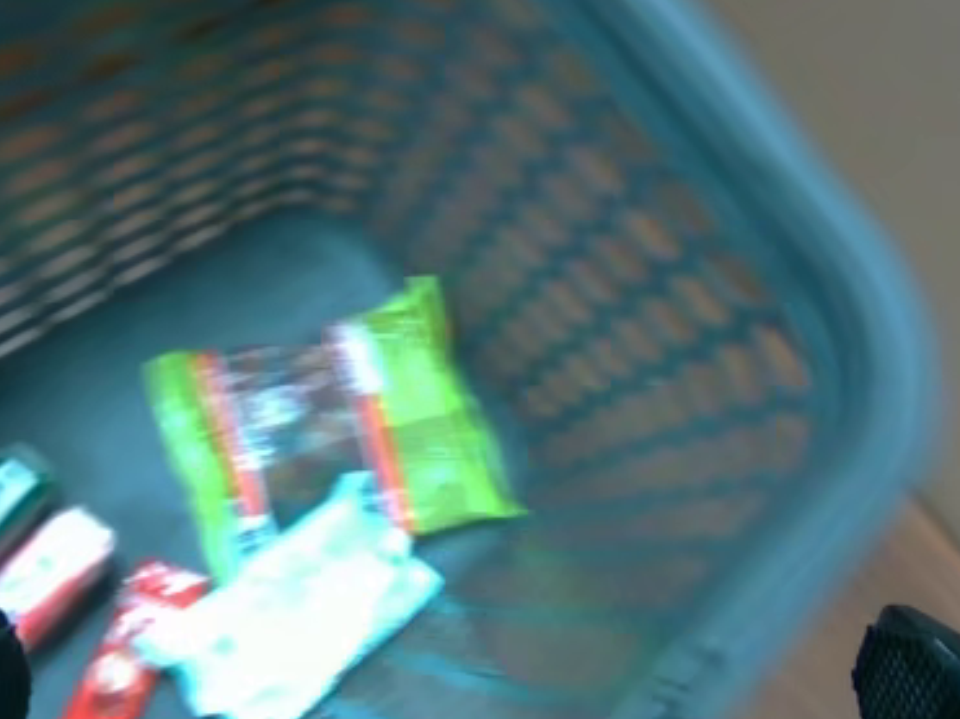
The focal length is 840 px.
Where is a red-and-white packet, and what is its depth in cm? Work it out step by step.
Pixel: (161, 588)
Edges: (80, 682), (140, 713)
Span in pixels = √((140 − 80)² + (713 − 682)²) = 68 px
Physical span ≈ 3.1 cm
Depth = focal length × physical span ÷ span in pixels = 840 × 3.1 ÷ 68 = 38.3 cm
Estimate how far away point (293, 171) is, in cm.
47.1
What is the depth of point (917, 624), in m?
0.086
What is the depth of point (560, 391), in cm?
44.4
